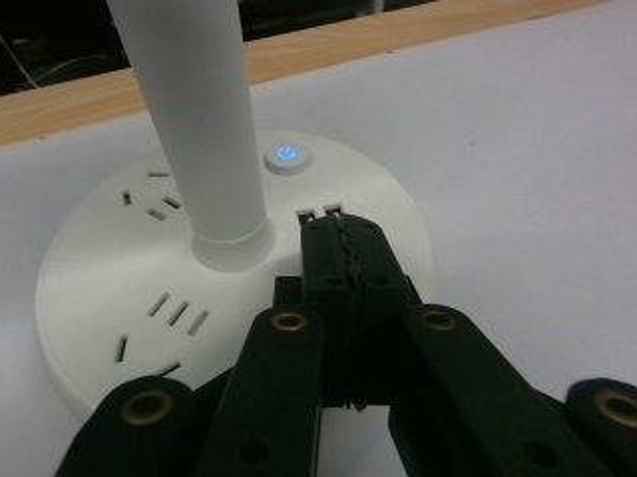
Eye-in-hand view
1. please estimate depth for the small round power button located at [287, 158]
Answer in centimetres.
Roughly 14.9 cm from the viewpoint.
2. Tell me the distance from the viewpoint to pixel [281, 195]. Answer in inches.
The camera is 5.5 in from pixel [281, 195].
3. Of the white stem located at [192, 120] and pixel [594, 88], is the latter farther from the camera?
Yes
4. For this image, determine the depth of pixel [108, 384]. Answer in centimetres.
Maybe 10.0 cm.
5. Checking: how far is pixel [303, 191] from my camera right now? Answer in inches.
Roughly 5.6 in from the viewpoint.
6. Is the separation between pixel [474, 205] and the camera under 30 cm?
Yes
